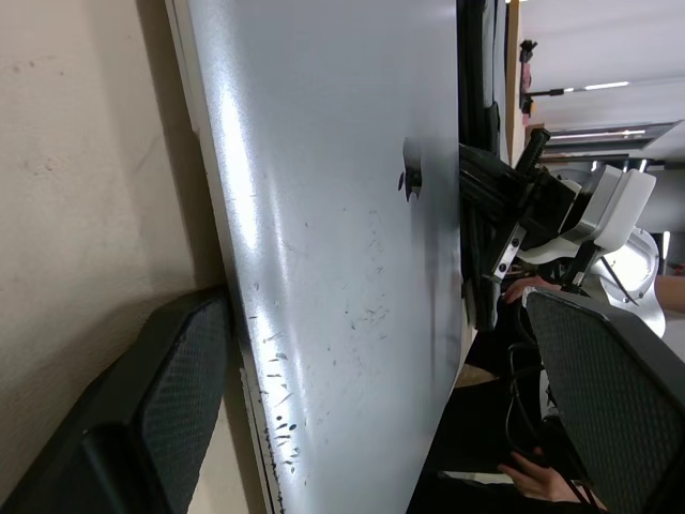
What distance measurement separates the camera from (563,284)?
24.2cm

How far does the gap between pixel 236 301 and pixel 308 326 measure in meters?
0.02

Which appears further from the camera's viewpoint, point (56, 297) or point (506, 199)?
point (506, 199)

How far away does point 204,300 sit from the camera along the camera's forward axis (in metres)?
0.08

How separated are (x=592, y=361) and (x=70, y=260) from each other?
0.09 metres

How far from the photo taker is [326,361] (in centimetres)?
10.8

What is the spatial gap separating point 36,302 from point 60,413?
0.062 feet

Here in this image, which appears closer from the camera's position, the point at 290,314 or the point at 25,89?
the point at 25,89

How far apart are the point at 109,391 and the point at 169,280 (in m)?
0.03

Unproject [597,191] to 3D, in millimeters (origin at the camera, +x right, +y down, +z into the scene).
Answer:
(134, -33, 219)

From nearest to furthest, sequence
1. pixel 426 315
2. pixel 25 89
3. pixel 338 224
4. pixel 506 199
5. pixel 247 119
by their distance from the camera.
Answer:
1. pixel 25 89
2. pixel 247 119
3. pixel 338 224
4. pixel 426 315
5. pixel 506 199

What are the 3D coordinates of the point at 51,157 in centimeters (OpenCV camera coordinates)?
(-4.5, -1.5, 6.5)

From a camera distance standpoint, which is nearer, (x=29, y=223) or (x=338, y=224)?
(x=29, y=223)

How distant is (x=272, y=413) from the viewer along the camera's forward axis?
0.299 ft

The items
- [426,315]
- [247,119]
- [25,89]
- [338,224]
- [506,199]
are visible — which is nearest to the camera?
[25,89]

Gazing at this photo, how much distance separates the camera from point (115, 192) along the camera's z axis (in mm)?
74

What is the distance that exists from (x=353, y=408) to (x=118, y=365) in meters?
0.07

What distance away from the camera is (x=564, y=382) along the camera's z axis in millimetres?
84

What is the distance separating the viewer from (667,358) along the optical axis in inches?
2.55

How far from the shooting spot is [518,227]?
267 millimetres

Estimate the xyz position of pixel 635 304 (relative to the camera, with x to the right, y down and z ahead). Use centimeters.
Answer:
(22.0, 3.8, 31.1)

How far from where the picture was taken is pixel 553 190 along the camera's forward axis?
10.14 inches
